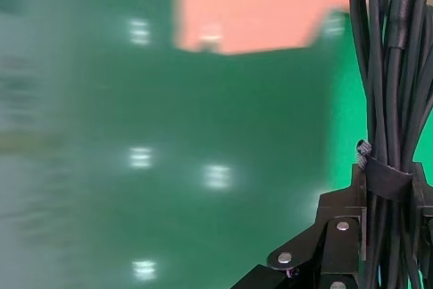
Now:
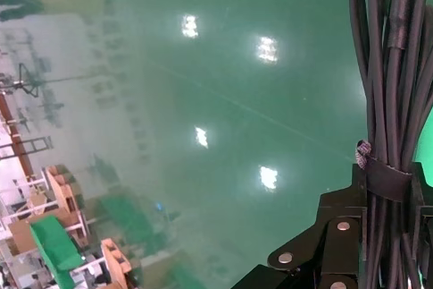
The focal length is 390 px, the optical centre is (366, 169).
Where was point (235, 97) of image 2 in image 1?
[78, 225]
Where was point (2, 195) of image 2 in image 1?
out of view
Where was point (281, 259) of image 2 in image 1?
on the gripper
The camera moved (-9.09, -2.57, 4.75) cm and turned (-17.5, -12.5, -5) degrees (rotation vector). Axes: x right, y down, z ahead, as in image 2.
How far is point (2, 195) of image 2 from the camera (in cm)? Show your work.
Match in image 1: out of view, so can't triangulate
Depth by eye ≈ 345.3 cm
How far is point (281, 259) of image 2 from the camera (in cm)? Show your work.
Match in image 1: it moves with the camera, so can't triangulate
Depth by eye ≈ 10.8 cm
